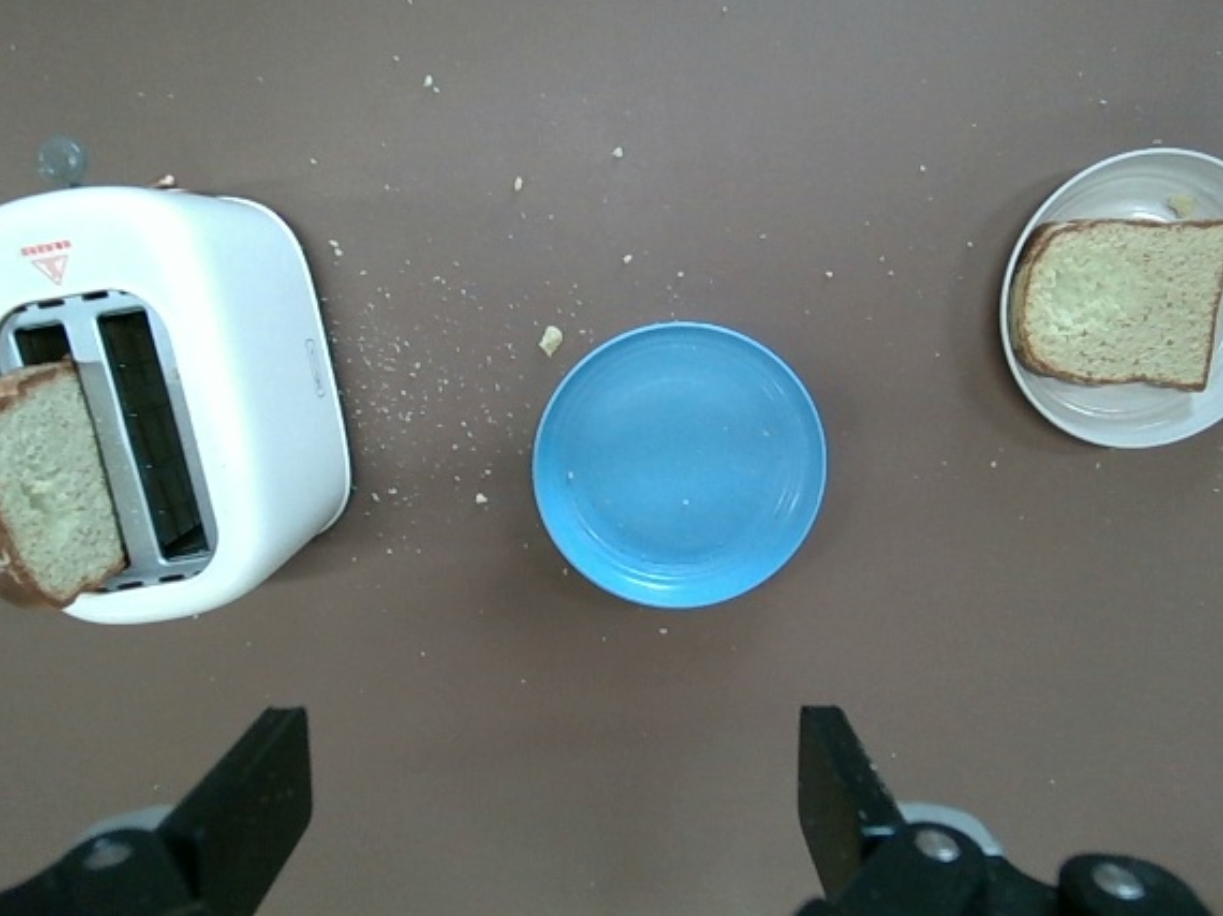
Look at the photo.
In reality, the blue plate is 197 millimeters wide.
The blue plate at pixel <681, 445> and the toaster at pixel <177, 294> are 322 millimeters apart.
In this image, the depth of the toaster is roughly 401 millimeters.
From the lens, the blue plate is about 575 millimeters away.
